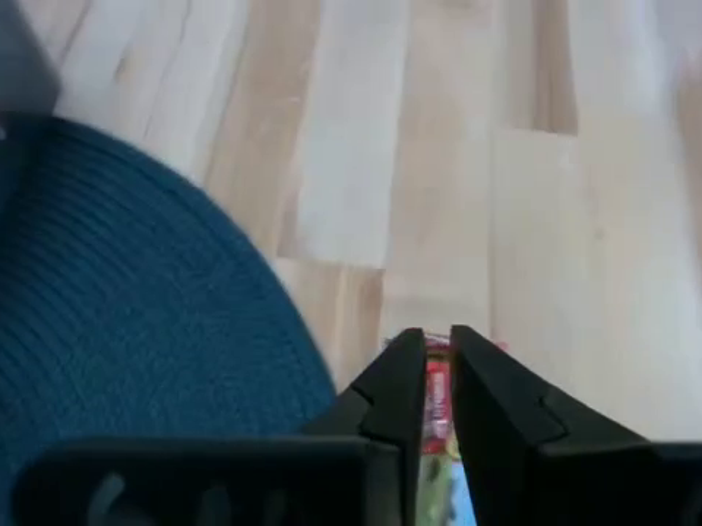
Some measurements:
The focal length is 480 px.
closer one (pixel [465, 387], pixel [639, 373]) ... pixel [465, 387]
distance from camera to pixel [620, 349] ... 0.175 m
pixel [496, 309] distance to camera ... 0.181 m
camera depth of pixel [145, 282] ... 0.184 m
